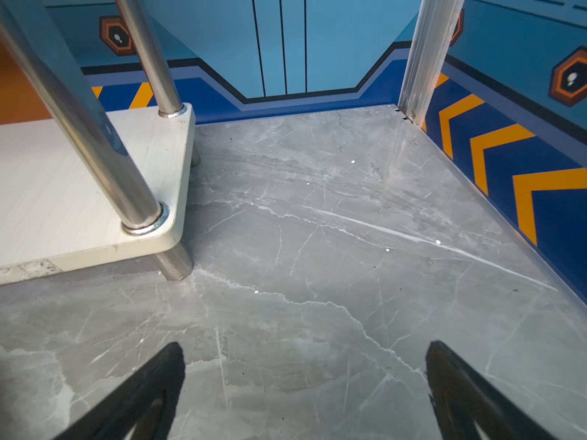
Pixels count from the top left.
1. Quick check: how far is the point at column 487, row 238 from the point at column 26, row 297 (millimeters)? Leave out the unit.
416
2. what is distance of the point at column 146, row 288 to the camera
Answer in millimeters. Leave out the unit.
219
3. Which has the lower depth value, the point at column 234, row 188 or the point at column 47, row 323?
point at column 47, row 323
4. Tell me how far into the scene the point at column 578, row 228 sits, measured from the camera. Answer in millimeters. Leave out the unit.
230
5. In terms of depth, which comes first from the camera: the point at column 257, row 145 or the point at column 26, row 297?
point at column 26, row 297
